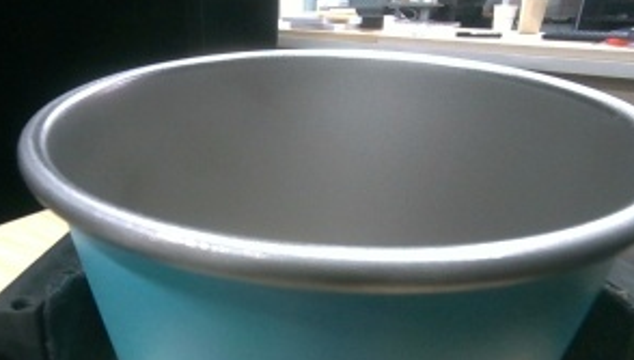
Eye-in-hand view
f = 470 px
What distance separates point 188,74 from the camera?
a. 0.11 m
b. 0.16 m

a

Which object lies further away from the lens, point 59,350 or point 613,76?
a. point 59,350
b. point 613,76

b

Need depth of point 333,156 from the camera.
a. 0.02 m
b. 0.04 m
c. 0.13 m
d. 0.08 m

c

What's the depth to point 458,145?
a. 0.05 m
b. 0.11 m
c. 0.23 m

b

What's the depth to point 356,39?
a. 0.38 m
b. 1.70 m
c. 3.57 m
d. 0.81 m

b

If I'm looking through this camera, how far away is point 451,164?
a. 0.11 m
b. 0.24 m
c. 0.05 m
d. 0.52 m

a

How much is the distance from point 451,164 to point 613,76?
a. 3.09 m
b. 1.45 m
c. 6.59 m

b

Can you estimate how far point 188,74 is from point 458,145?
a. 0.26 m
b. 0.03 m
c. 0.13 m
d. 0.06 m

d

